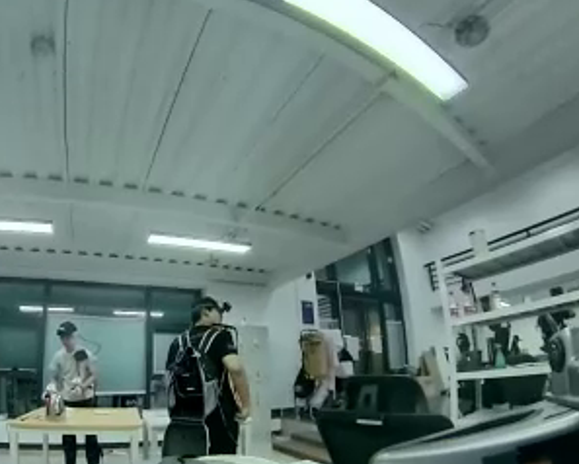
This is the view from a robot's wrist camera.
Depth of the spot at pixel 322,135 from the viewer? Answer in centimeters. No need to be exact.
257 centimeters.
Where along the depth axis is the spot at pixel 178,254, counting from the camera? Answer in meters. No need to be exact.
4.13 meters.
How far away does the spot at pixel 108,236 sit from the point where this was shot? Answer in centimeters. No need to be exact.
329 centimeters.
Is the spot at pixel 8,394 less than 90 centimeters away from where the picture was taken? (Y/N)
N.
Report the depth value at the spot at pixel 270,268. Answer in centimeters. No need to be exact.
522 centimeters.
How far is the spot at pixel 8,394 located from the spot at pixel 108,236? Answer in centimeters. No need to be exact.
270 centimeters.
